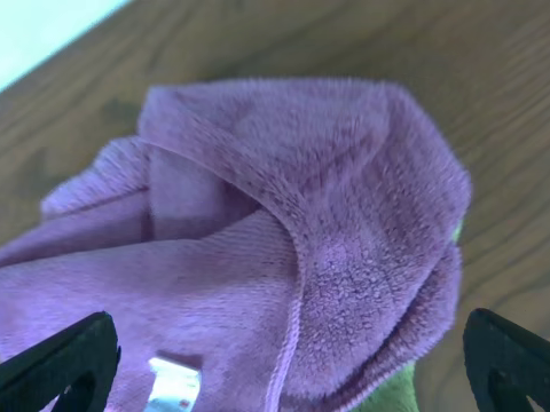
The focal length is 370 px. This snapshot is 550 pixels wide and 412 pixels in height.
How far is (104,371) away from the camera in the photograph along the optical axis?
9.1 cm

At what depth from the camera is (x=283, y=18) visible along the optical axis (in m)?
0.25

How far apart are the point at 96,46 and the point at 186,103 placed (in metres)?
0.14

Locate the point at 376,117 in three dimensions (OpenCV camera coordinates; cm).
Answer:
(4.8, -4.2, 17.3)

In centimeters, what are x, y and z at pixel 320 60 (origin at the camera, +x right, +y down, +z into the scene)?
(2.9, -9.3, 23.5)

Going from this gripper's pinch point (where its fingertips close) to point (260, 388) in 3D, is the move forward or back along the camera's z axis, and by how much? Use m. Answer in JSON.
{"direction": "forward", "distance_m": 0.057}

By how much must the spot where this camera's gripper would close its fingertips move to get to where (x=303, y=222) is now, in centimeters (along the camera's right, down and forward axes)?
(0.9, -2.8, 4.6)

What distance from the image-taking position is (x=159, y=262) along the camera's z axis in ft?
0.49

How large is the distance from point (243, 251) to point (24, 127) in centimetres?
22.5

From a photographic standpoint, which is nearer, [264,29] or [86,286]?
[86,286]

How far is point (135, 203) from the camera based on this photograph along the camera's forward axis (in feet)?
0.58

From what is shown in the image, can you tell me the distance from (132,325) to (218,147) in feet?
0.27

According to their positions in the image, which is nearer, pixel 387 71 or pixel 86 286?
pixel 86 286

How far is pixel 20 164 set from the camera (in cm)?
26.6

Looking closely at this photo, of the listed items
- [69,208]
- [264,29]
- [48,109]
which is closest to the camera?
[69,208]

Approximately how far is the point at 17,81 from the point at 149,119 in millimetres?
173

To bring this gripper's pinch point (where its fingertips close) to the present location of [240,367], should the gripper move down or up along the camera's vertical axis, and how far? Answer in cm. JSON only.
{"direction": "down", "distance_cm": 3.3}

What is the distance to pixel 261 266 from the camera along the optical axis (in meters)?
0.14

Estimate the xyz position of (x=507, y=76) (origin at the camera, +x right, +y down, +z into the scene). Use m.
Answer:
(0.135, -0.076, 0.210)

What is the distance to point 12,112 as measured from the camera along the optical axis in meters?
0.28

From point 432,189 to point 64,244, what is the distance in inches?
6.89

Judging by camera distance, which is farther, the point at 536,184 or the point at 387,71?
the point at 387,71

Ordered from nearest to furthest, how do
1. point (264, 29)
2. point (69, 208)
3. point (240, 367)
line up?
1. point (240, 367)
2. point (69, 208)
3. point (264, 29)

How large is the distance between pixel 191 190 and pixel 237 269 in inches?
1.66

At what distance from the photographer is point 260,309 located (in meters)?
0.15

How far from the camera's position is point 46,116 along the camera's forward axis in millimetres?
269

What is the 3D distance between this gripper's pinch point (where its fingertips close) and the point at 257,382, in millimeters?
69
